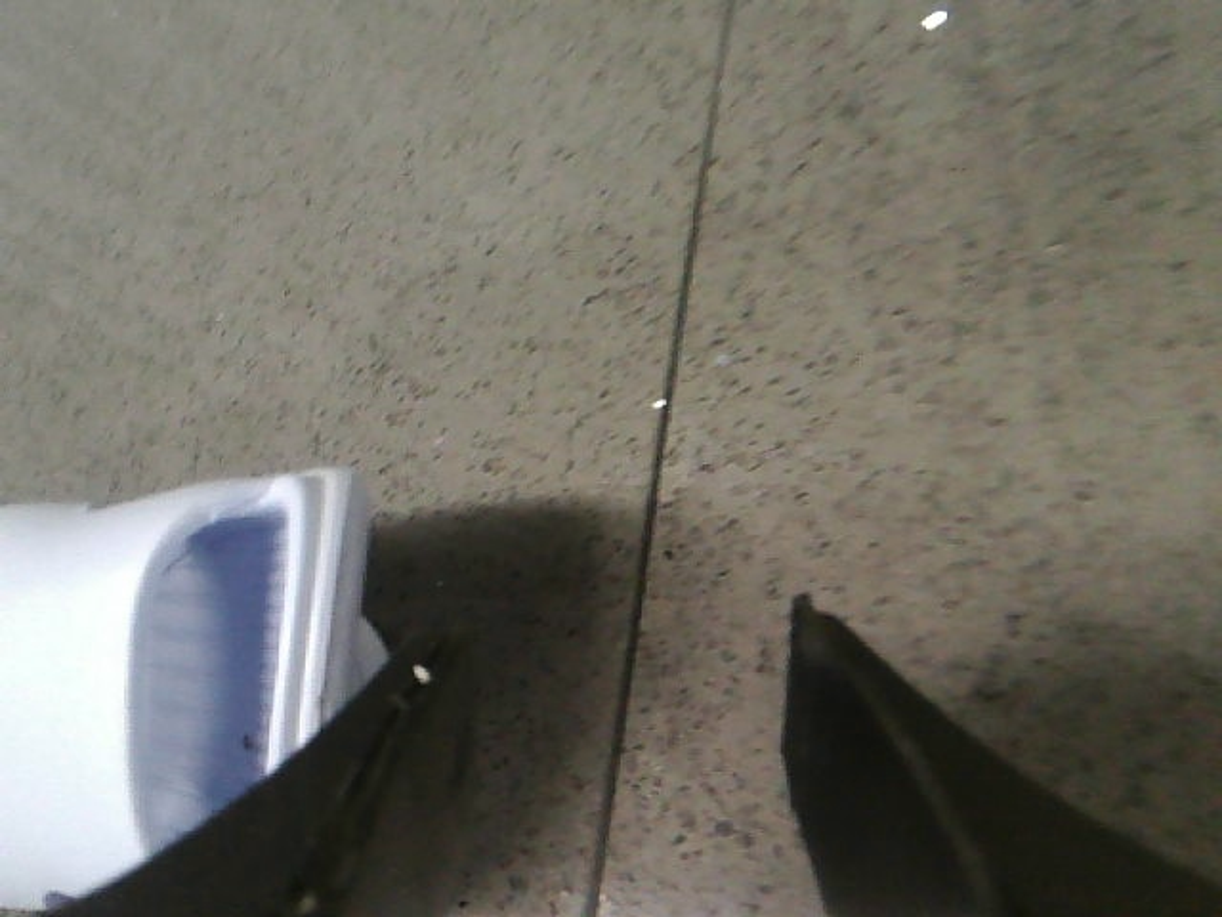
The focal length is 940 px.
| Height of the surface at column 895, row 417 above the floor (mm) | 0 |
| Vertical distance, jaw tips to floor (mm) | 106 |
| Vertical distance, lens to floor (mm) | 212 |
